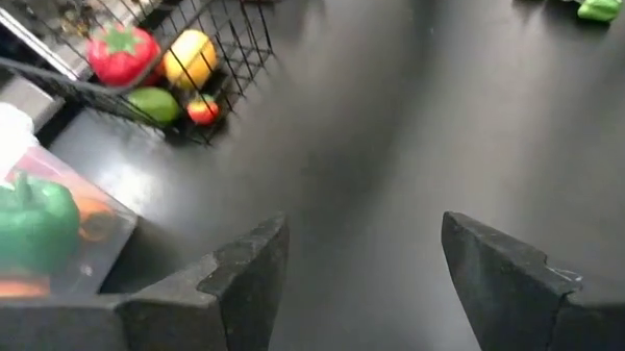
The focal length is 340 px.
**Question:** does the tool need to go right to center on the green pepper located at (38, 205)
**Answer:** no

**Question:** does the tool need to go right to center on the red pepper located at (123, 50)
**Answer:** no

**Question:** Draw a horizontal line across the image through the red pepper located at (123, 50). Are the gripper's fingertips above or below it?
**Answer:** below

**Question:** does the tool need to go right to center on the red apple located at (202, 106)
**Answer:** no

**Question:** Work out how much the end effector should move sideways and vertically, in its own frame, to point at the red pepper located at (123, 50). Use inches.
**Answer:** left: 9.3 inches and up: 2.0 inches

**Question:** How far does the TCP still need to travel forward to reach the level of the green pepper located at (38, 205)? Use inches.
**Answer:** 5.4 inches

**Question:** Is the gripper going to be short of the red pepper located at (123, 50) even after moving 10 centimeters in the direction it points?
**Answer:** yes

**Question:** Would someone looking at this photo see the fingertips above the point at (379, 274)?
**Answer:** yes

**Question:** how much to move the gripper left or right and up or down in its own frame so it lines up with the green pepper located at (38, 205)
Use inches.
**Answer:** left: 9.6 inches and down: 2.5 inches

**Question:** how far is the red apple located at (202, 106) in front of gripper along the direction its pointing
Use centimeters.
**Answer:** 28.5 centimeters

